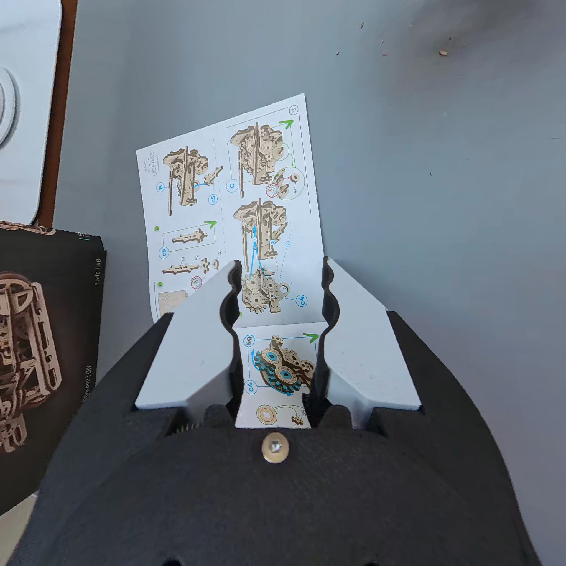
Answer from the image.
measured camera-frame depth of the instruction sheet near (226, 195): 6.9 in
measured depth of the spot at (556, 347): 4.9 in
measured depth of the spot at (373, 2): 5.8 in
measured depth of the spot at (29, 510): 8.8 in
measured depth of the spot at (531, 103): 5.0 in
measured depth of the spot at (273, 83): 6.5 in
